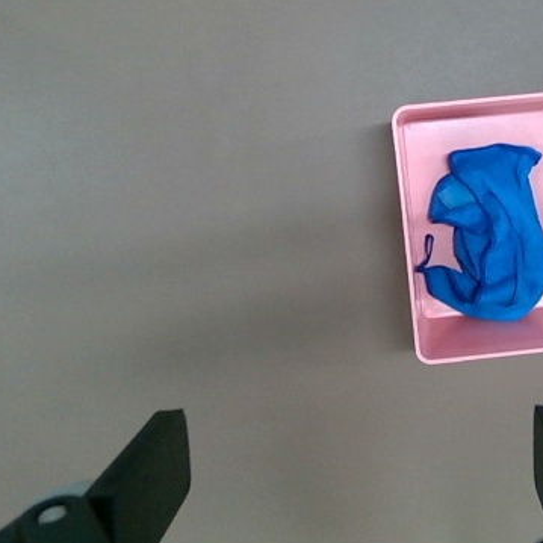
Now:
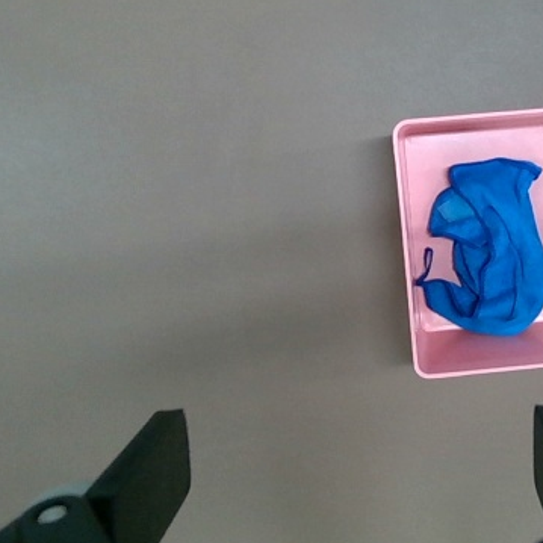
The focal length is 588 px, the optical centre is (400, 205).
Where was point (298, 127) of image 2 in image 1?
[297, 115]
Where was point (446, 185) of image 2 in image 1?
[446, 171]
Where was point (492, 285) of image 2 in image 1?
[493, 270]
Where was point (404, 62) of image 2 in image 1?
[402, 49]
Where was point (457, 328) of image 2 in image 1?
[458, 315]
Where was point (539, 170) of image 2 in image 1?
[539, 155]
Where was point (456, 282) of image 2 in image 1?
[456, 268]
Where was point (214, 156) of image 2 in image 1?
[213, 145]
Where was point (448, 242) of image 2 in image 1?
[449, 229]
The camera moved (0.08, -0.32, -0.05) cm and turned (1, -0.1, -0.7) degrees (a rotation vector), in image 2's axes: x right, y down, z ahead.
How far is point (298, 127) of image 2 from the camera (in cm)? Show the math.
Match in image 1: (297, 115)
Lens distortion: small
Without the rotation = (297, 115) rotated by (-1, 0.1, 0.7) degrees = (299, 124)
Shift in y = 124 - 127 = -3 px, too small to triangulate
Estimated depth ≈ 62.2 cm
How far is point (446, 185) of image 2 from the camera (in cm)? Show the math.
Match in image 1: (446, 171)
Lens distortion: small
Without the rotation = (446, 171) rotated by (-1, 0.1, 0.7) degrees = (447, 182)
Shift in y = 182 - 185 = -3 px, too small to triangulate
Estimated depth ≈ 62.9 cm
